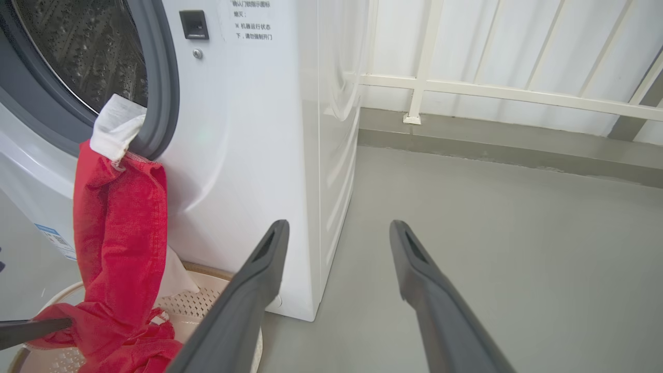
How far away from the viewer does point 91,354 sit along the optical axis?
11.94 inches

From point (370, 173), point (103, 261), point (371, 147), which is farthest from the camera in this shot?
point (371, 147)

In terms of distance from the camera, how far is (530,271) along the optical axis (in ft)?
2.004

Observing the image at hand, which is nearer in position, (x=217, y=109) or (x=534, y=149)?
(x=217, y=109)

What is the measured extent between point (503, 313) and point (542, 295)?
0.122 m

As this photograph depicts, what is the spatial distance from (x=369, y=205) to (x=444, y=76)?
2.447ft

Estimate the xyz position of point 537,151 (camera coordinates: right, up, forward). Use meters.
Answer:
(0.798, 0.216, 0.944)

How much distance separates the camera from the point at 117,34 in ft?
1.899

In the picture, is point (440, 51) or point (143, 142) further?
point (440, 51)

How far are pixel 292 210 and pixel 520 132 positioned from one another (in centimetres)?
120.4

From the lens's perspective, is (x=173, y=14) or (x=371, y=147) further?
(x=371, y=147)

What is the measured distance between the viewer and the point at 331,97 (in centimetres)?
32.0

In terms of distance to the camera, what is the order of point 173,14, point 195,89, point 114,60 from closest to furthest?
point 173,14 < point 195,89 < point 114,60

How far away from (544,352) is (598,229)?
52.2 centimetres

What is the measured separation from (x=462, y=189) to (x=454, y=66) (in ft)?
1.902

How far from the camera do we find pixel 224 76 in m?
0.235

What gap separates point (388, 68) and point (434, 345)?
1226mm

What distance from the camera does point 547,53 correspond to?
2.864 ft

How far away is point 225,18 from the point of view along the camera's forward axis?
0.621 ft

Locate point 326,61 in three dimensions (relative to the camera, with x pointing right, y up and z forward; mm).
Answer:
(-3, 156, 267)

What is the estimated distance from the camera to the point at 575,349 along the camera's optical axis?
0.468 metres

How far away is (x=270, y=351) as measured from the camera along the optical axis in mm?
463

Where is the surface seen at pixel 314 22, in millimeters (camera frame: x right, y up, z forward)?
(-13, 159, 214)
